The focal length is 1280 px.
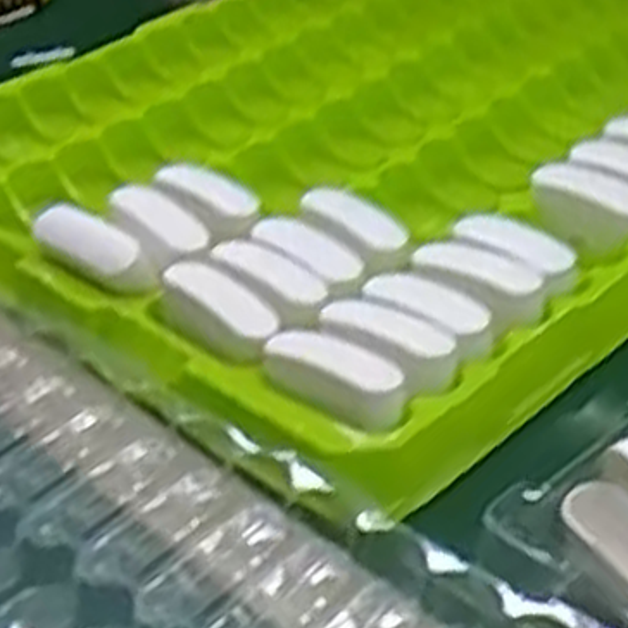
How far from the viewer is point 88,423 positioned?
53.0 centimetres

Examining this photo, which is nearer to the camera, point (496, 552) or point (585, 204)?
point (496, 552)

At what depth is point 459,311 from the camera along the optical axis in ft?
1.776

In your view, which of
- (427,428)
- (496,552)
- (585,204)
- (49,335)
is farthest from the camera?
(585,204)

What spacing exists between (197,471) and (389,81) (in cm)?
31.9

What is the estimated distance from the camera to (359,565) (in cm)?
46.7

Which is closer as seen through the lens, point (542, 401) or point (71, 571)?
point (71, 571)

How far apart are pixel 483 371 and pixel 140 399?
14.1 cm

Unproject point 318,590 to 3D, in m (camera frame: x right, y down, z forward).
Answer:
(0.002, 0.098, 0.458)

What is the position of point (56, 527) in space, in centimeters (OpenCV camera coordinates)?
(-9.5, 7.9, 48.3)

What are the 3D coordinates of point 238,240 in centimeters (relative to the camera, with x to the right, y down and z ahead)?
(-3.5, -3.4, 59.8)

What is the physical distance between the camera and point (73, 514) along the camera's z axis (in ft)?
1.600

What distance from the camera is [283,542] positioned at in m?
0.477

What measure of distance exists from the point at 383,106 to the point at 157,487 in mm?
315

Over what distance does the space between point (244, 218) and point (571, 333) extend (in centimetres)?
16.3

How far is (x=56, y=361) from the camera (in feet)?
1.840

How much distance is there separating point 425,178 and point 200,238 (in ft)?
0.452

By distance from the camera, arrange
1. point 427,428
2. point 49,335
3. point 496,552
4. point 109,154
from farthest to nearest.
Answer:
1. point 109,154
2. point 49,335
3. point 427,428
4. point 496,552

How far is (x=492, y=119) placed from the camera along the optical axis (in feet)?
2.281

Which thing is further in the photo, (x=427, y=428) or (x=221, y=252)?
(x=221, y=252)

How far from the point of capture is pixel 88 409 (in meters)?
0.535

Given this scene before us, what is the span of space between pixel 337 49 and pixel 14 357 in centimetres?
32.3

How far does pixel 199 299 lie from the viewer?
1.851 feet
